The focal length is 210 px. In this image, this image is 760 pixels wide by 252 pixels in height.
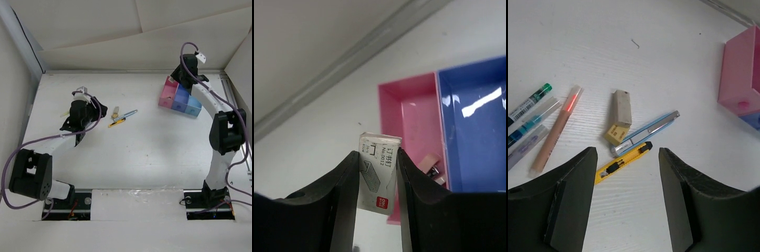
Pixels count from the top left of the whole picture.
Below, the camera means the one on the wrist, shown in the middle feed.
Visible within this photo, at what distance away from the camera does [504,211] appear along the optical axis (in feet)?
0.10

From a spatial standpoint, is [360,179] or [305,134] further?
[305,134]

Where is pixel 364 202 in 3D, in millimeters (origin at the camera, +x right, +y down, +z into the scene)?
(-10, 50, 134)

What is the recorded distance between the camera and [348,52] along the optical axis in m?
0.38

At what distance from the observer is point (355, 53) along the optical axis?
37.0 centimetres

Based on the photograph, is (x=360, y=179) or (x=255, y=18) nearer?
(x=360, y=179)

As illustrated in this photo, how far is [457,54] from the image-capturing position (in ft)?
0.92

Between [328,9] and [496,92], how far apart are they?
0.25 m

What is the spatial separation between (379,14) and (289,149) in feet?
1.01

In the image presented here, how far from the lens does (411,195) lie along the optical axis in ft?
0.24

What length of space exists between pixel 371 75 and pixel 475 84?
163 mm

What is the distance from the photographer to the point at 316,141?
39.6 centimetres

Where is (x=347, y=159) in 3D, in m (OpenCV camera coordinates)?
(-0.019, 0.020, 0.123)

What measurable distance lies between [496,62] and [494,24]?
0.10m

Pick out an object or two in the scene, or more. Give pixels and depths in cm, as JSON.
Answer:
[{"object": "pink bin", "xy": [412, 112], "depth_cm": 30.2}, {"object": "dark blue bin", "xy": [485, 121], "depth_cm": 25.6}, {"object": "small white staple box", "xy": [376, 187], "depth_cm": 13.1}]

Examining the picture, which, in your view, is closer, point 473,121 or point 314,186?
point 314,186

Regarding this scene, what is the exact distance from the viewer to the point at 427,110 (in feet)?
0.96

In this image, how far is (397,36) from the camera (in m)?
0.33
